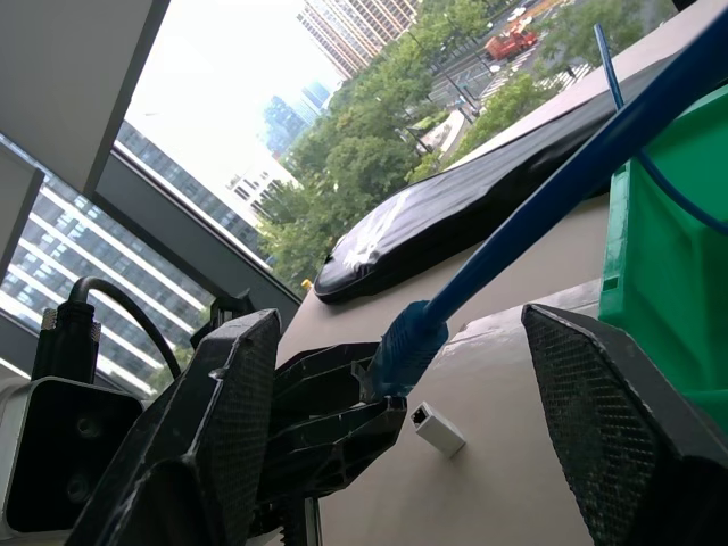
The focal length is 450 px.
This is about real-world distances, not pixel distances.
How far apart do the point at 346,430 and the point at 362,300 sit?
1.577 ft

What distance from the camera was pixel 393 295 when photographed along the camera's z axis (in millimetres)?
532

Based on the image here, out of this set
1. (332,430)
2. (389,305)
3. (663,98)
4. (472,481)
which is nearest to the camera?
(663,98)

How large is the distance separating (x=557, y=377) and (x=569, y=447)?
0.042 feet

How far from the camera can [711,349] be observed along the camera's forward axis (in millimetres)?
216

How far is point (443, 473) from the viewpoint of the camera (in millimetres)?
287

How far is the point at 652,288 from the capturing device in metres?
0.201

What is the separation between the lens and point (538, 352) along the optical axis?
0.320 feet

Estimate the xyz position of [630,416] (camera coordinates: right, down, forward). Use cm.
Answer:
(3.9, 2.1, 6.3)

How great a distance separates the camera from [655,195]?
242 mm

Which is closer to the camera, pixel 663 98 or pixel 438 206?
pixel 663 98

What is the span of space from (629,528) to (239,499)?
0.190ft

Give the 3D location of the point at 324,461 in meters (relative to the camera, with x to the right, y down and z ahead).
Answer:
(-0.009, 0.050, 0.118)

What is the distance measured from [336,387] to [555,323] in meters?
0.069

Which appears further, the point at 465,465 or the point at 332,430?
the point at 465,465

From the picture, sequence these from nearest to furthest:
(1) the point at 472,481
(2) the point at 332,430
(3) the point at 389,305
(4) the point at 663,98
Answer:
(4) the point at 663,98, (2) the point at 332,430, (1) the point at 472,481, (3) the point at 389,305

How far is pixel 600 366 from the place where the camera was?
7.1 centimetres

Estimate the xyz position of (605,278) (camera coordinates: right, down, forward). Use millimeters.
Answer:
(108, 2, 193)

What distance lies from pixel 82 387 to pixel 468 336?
28.6 cm

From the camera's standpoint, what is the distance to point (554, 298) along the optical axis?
317mm

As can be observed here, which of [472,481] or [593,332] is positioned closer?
[593,332]

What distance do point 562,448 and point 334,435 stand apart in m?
0.054

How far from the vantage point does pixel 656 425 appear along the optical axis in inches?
2.34
